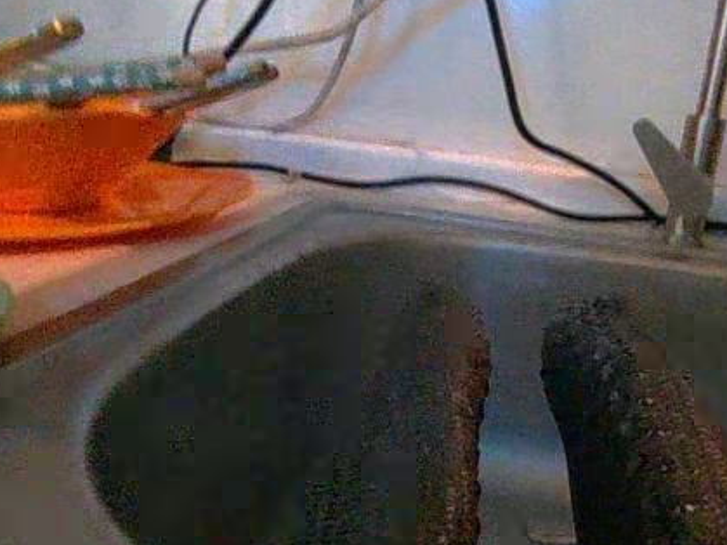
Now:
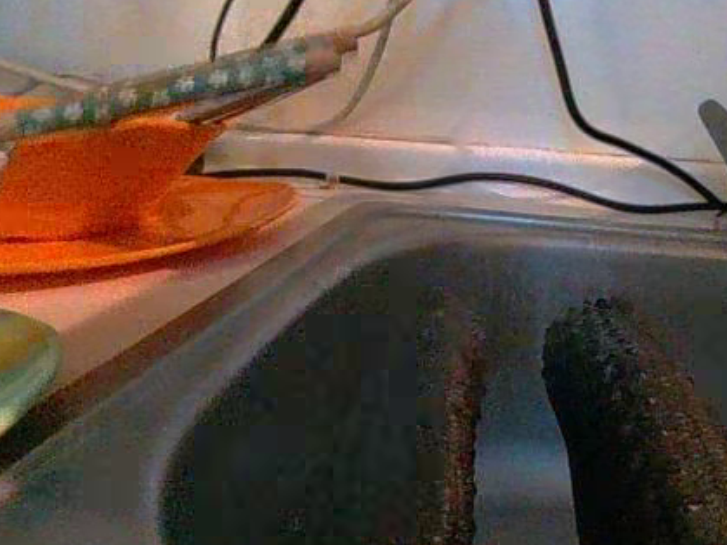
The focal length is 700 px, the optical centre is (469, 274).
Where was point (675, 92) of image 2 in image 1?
[614, 111]
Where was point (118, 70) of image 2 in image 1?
[91, 57]
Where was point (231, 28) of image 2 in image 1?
[204, 25]
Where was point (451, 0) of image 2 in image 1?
[413, 12]
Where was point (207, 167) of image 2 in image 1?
[174, 156]
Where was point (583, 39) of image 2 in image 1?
[535, 55]
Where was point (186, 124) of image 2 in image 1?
[148, 112]
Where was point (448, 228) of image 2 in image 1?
[396, 224]
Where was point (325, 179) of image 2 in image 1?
[287, 174]
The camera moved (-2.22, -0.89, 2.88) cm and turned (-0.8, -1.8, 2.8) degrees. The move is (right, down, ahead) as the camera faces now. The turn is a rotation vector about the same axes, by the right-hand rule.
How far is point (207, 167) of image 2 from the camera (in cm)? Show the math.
Match in image 1: (174, 156)
Lens distortion: small
With the camera's turn undone = (174, 156) rotated by (0.8, 1.8, -2.8) degrees = (193, 161)
Shift in x = 193 − 207 = -14 px
Pixels from centre = 193 − 469 = -276 px
Depth = (focal length × move right − pixels from centre × move ahead) / shift = (700 × (-2.22) − (-276) × 2.88) / (-14) = (-1554 − (-794.88)) / (-14) = -759.12 / (-14) = 54.2 cm
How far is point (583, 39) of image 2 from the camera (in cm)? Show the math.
Match in image 1: (535, 55)
Lens distortion: small
With the camera's turn undone = (535, 55) rotated by (0.8, 1.8, -2.8) degrees = (546, 40)
Shift in x = 546 − 583 = -37 px
Pixels from centre = 546 − 469 = 77 px
Depth = (focal length × move right − pixels from centre × move ahead) / shift = (700 × (-2.22) − 77 × 2.88) / (-37) = (-1554 − 221.76) / (-37) = -1775.76 / (-37) = 48.0 cm
